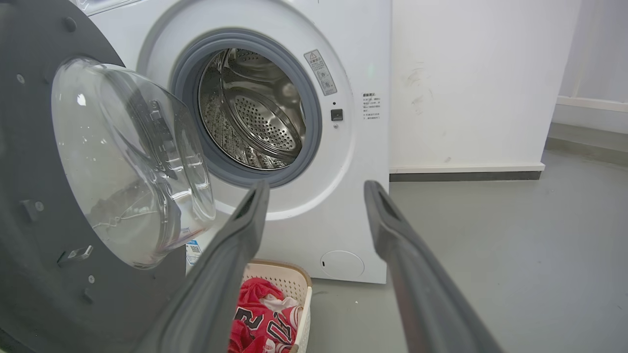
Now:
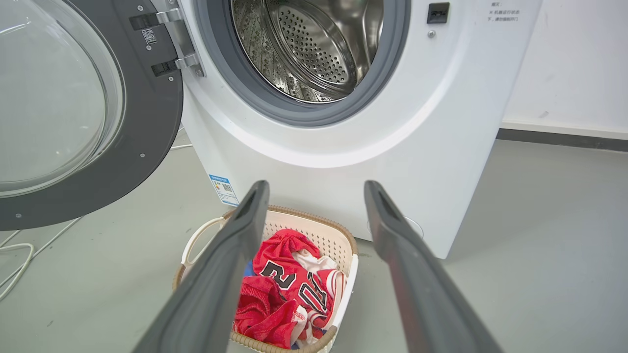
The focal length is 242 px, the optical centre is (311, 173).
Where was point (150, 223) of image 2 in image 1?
hidden
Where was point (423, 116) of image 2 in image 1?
[341, 176]
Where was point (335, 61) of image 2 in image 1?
[283, 133]
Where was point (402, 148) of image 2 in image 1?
[333, 199]
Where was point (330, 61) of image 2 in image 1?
[280, 133]
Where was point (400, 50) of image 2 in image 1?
[319, 136]
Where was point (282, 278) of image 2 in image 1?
[252, 320]
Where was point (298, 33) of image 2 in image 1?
[252, 114]
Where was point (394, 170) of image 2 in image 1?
[331, 215]
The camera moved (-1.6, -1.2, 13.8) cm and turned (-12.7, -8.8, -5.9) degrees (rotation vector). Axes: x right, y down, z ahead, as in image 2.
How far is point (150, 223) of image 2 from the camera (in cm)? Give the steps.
Same point in image 1: hidden, so can't triangulate
Depth by eye ≈ 76.1 cm
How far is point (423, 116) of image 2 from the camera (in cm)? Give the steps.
Same point in image 1: (341, 176)
Lens distortion: small
Corrected for the turn = (341, 176) rotated by (12.7, 8.8, 5.9) degrees = (383, 126)
Parallax in x = 383 - 423 = -40 px
Pixels from centre = 383 - 311 = 72 px
Depth = (focal length · move right - pixels from centre · move ahead) / parallax = (242 · (-1.6) - 72 · 13.8) / (-40) = (-387.2 - 993.6) / (-40) = -1380.8 / (-40) = 34.5 cm
